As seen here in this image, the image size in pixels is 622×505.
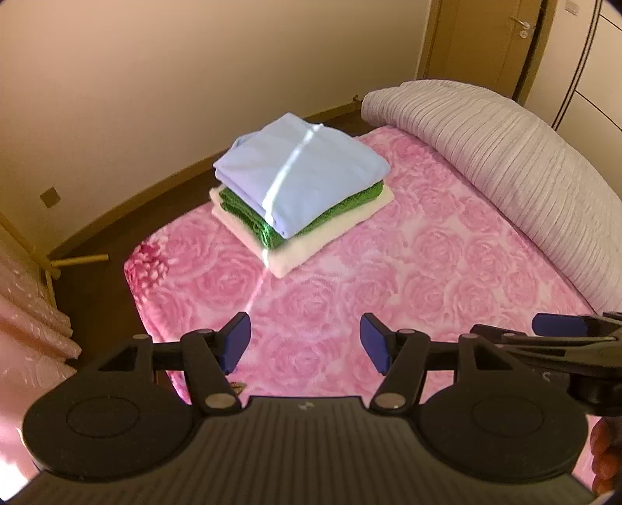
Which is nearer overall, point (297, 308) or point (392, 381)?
point (392, 381)

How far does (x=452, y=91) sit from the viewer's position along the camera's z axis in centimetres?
77.8

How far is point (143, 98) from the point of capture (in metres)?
1.013

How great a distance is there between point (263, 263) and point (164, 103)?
1.075m

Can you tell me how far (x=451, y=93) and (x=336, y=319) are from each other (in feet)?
2.696

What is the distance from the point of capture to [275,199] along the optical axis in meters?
0.440

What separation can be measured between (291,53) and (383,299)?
1.430 m

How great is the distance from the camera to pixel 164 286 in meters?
0.489

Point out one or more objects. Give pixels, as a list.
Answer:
- green garment (334, 213)

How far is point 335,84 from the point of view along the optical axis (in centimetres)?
164.2

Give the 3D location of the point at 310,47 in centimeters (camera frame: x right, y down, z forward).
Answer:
(1.9, -114.6, 133.6)

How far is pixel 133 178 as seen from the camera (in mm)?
1238

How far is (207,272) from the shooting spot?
20.16 inches

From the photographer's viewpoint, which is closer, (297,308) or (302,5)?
(297,308)

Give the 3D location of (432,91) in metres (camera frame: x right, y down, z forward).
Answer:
(0.421, -0.533, 0.792)

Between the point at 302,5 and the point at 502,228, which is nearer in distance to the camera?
the point at 502,228

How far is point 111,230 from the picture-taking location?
4.055 feet

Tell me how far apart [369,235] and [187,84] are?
113.8cm
